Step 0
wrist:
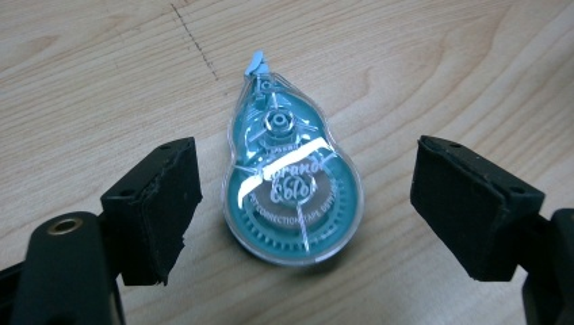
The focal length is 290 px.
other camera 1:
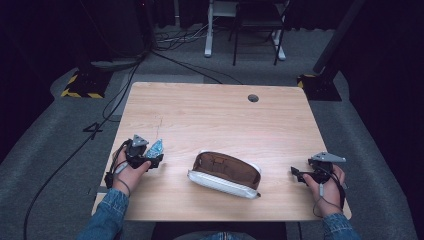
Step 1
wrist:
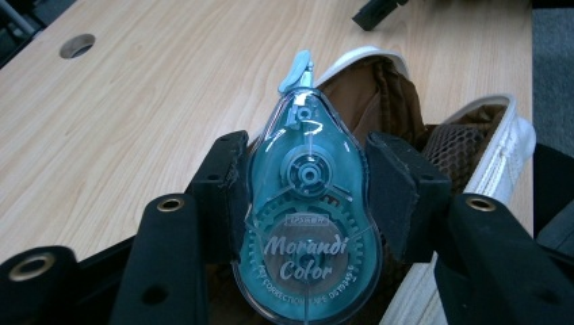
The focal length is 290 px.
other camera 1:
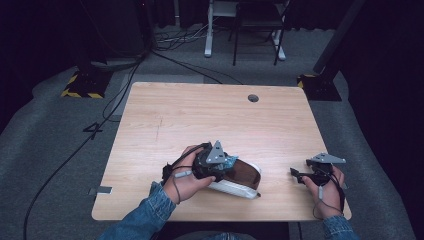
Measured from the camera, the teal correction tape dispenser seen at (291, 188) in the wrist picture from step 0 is 10.5cm away.
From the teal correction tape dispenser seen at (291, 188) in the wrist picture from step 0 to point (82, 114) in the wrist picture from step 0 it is 10.4cm.
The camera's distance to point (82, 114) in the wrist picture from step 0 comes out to 13.3cm.
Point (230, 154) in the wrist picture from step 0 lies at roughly 12.7cm from the camera.
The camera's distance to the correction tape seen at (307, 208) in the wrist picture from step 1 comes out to 8.9cm.
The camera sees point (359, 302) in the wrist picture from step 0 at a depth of 10.5cm.
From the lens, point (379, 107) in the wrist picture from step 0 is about 14.2cm away.
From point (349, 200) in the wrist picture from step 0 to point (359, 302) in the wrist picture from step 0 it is 3.7cm.
